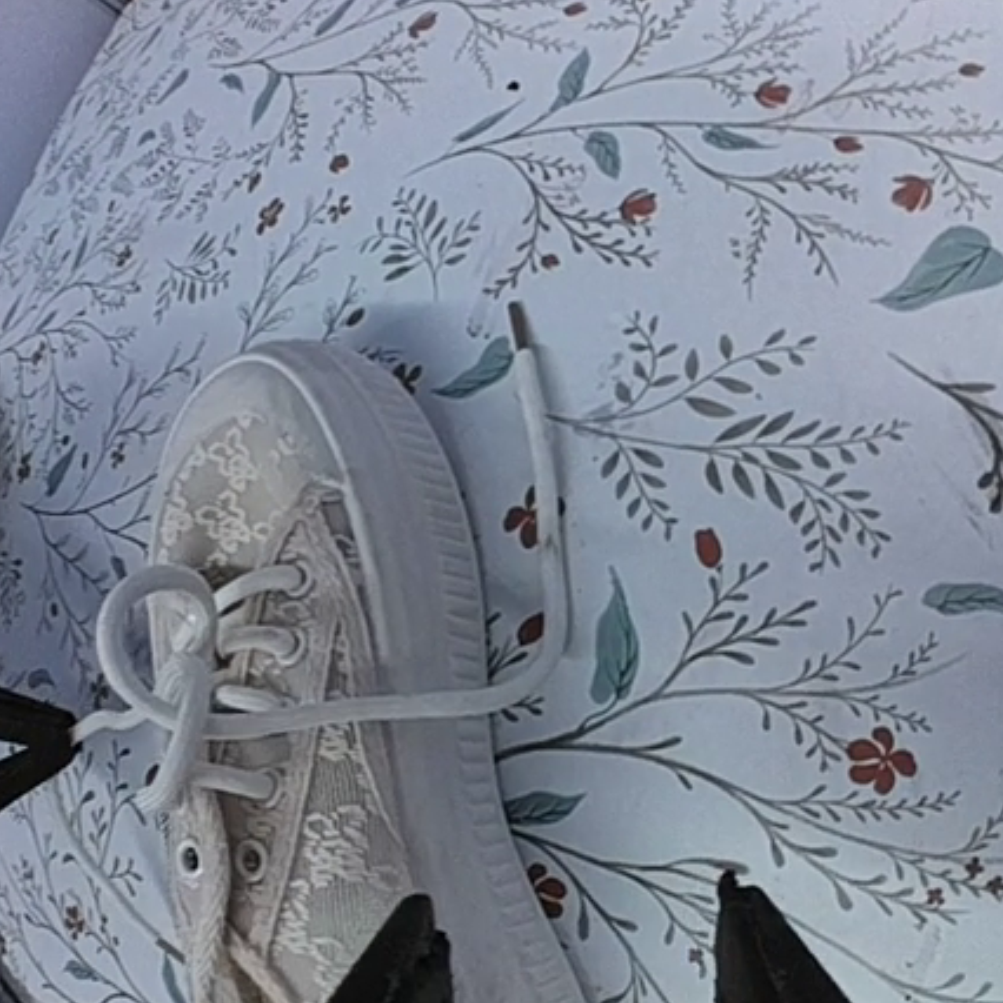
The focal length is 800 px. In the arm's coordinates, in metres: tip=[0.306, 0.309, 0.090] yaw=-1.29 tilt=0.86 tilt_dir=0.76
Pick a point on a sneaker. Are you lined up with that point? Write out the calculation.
Sneaker: pixel (323, 789)
Where the gripper would land if lowered straight down: (758, 848)
Offset right in the image ~ -0.069 m
Offset up in the image ~ 0.016 m
Image right, in the arm's axes = (cos(yaw), sin(yaw)) = (cos(-1.29), sin(-1.29)) = (0.277, -0.961)
Image up, in the arm's axes = (-sin(yaw), cos(yaw)) = (0.961, 0.277)
Move = offset right * image right + offset up * image up = -0.069 * (0.277, -0.961) + 0.016 * (0.961, 0.277) = (-0.004, 0.071) m
New position = tip + move = (0.306, 0.309) + (-0.004, 0.071) = (0.302, 0.380) m
Distance to move = sqrt((-0.004)**2 + 0.071**2) = 0.071 m
Lined up (within 0.02 m)? 0.071 >= 0.02, so no
